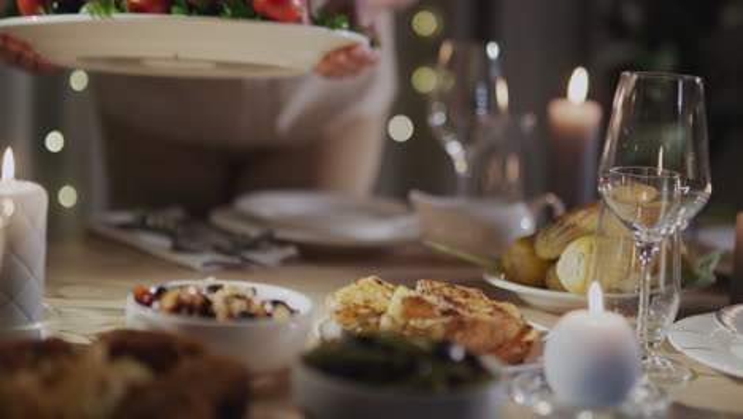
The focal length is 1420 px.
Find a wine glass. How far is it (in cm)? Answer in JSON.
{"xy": [656, 176], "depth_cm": 111.2}
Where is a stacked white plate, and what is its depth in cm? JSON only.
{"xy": [321, 219], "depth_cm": 163.8}
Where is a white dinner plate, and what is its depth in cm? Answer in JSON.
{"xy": [527, 365], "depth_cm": 106.0}
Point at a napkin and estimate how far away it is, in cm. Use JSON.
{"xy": [184, 257], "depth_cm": 150.5}
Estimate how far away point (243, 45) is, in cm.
123.2
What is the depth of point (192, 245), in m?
1.548
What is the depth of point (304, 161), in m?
2.209
